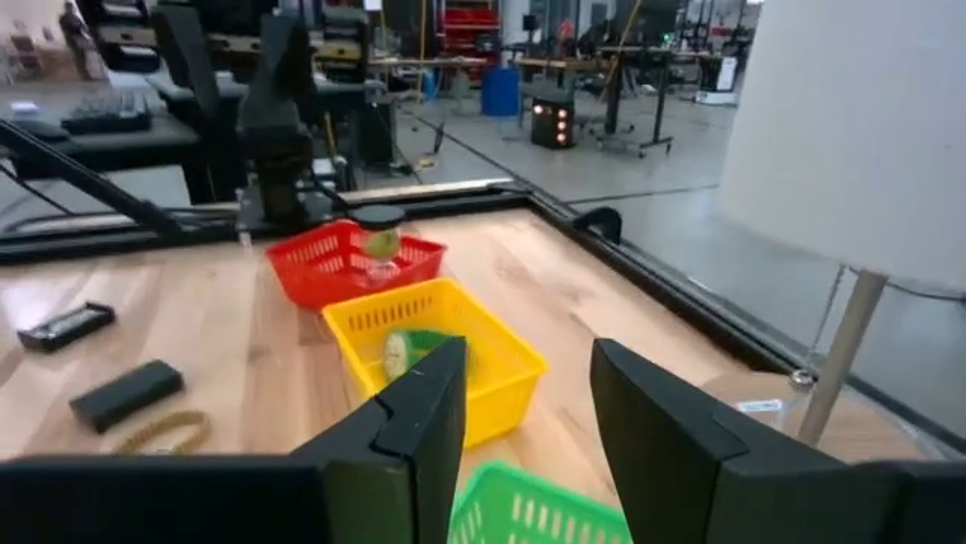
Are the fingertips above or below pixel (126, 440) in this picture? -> Above.
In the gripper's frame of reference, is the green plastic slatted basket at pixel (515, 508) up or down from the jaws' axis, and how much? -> Down by 13.8 cm.
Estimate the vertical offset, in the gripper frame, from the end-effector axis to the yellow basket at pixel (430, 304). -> Down by 11.7 cm.
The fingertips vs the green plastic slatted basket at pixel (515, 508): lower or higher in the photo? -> Higher.
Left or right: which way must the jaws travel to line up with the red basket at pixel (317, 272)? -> Left.
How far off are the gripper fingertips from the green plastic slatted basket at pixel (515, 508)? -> Approximately 16.6 cm.
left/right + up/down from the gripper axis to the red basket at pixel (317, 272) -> Left by 16.5 cm, down by 10.0 cm.
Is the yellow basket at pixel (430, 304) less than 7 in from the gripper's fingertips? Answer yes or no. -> No.
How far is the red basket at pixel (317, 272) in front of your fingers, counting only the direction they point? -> Approximately 32.8 cm.
